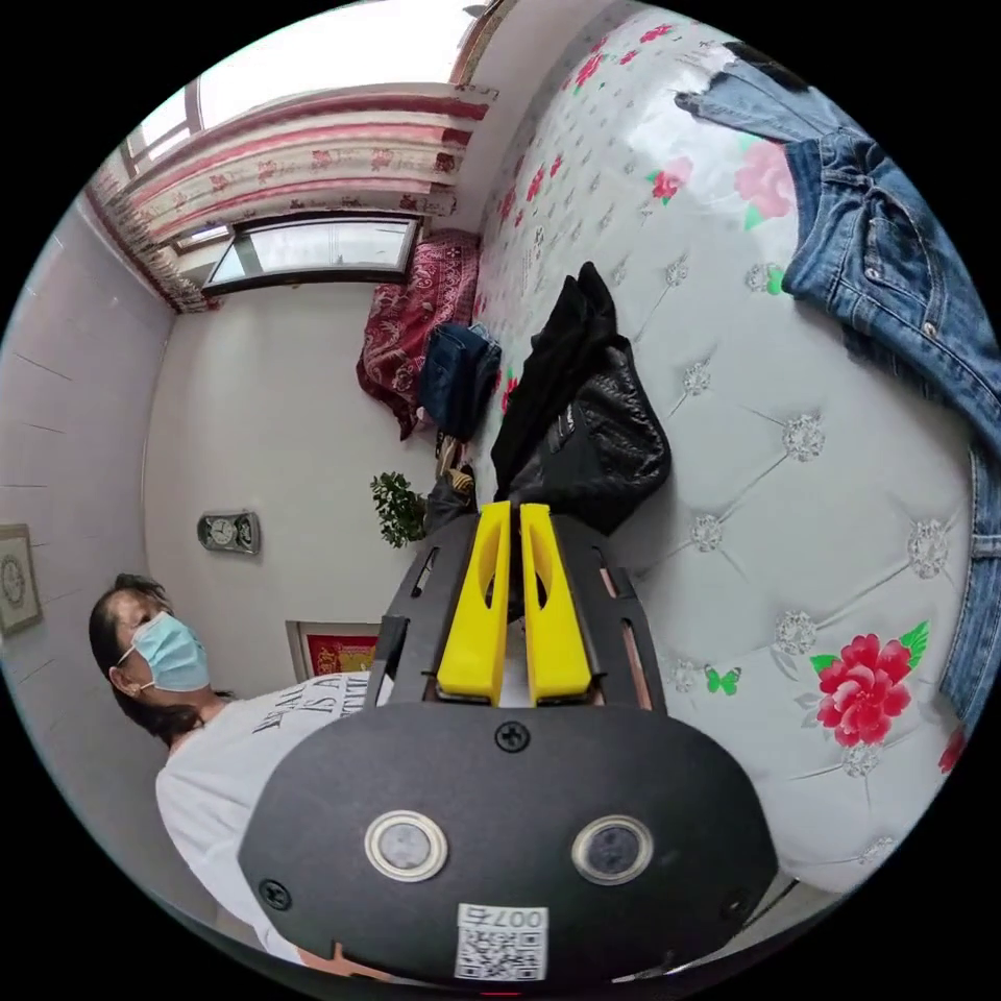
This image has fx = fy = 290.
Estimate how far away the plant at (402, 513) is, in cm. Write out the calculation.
Real size ≈ 35.4 cm
Endpoints: (393, 472), (409, 542)
Apparent size = √((409 − 393)² + (542 − 472)²) = 72 px
Distance = focal length × real size / apparent size = 290 × 35.4 / 72 = 142.6 cm
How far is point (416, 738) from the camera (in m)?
0.04
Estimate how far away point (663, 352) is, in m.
0.26
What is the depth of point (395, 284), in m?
1.34
